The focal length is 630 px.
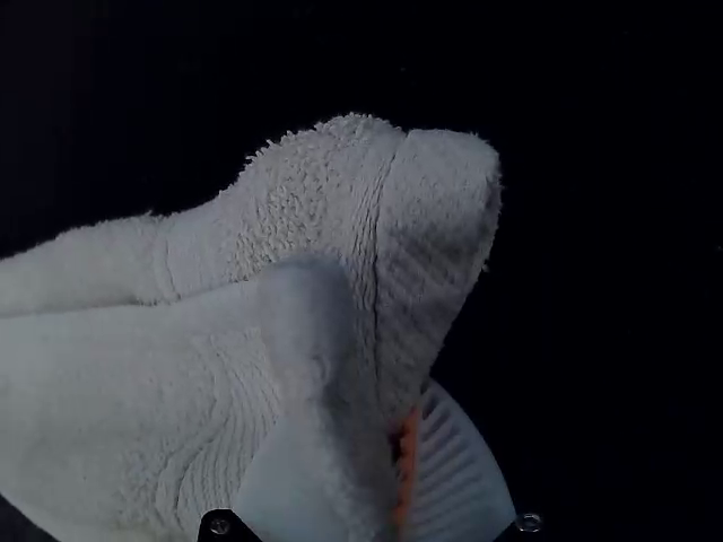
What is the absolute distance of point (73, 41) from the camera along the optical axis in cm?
26.8

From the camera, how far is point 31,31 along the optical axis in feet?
0.940

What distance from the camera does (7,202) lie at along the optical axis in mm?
284

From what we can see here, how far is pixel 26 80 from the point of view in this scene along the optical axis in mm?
285

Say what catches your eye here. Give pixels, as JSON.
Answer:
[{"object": "towel", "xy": [136, 384]}]

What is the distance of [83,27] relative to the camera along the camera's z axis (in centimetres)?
26.4

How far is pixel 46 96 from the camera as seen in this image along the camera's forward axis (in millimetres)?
274

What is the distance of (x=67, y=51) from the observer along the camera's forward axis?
271mm

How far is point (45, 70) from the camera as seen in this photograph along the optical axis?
28.0 cm
